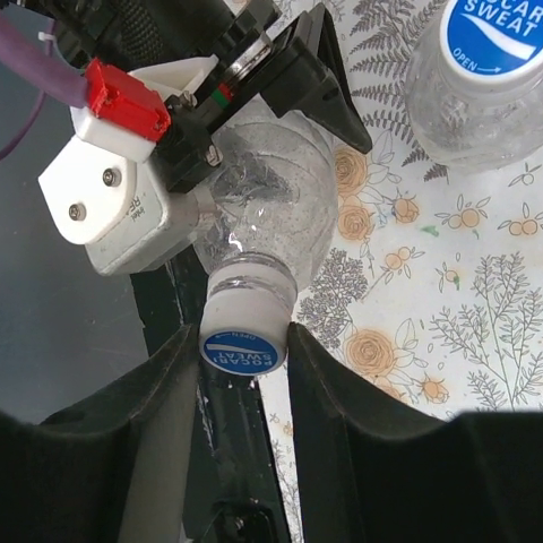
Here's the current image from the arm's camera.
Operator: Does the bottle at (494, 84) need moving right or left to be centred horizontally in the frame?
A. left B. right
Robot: A.
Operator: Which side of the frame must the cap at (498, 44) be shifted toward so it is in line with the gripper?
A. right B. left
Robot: B.
